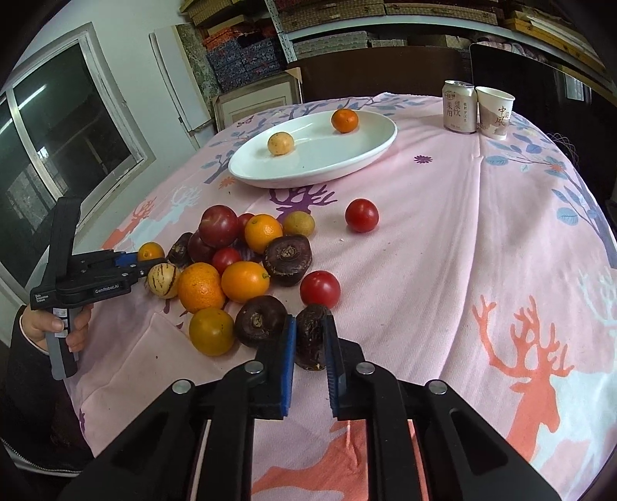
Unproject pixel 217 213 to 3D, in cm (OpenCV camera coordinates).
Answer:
(-8.4, -4.5, 20.2)

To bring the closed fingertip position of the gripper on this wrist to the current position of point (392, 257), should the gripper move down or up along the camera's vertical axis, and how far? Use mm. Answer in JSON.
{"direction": "up", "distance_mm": 41}

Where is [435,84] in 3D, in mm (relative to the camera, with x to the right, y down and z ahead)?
(565, -806, 736)

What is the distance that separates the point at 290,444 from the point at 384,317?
0.352 feet

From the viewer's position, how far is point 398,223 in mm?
210

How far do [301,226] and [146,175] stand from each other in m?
1.354

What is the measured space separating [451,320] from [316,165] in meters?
0.252

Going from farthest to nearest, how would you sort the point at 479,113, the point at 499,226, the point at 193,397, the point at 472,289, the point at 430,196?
1. the point at 479,113
2. the point at 430,196
3. the point at 499,226
4. the point at 472,289
5. the point at 193,397

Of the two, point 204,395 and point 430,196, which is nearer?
point 204,395

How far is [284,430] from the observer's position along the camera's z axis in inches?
4.80

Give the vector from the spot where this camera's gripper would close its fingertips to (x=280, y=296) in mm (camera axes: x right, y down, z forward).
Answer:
(-26, -8, 65)

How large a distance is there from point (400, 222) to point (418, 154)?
0.475 ft

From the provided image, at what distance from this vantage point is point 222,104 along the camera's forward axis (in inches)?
47.42

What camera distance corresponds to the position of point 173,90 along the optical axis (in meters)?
0.988

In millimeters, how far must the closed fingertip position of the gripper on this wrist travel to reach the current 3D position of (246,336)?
55

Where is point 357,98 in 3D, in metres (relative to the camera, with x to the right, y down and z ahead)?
(0.119, -0.417, 0.488)

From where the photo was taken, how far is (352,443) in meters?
0.108

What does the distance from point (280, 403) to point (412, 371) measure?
0.099 metres

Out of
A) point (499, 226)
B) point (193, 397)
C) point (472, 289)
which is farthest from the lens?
point (499, 226)

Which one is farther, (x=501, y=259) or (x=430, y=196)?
(x=430, y=196)

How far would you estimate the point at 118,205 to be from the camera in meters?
0.959

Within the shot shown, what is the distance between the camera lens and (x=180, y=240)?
0.785 feet

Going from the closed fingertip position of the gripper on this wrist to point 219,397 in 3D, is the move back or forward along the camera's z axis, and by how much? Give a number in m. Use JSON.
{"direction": "back", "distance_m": 0.069}

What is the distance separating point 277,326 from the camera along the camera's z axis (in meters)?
0.156

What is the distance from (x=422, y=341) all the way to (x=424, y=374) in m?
0.023

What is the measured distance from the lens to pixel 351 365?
8.1 centimetres
